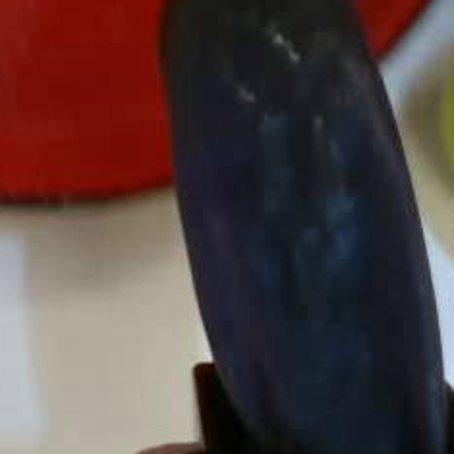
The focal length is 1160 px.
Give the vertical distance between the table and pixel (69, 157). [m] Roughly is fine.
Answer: Its height is 0.02 m.
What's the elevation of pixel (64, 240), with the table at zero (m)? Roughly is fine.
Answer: It's 0.00 m up.
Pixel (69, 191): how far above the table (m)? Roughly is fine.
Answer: It's 0.04 m up.
